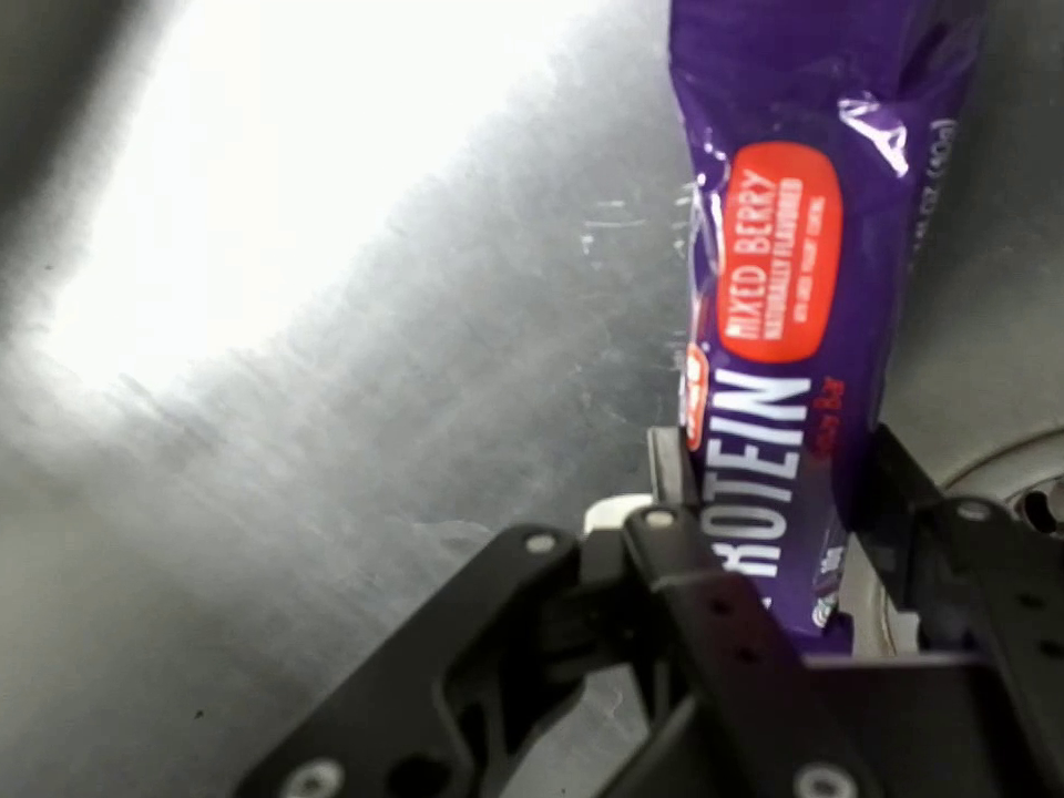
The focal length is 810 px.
(1) In this picture, how far from the camera is the red label located at (779, 253)?
[A] 10 inches [B] 5 inches
Solution: B
(2) Would the red label located at (779, 253) go between two walls 0.3 inches apart?
[A] No [B] Yes
Solution: A
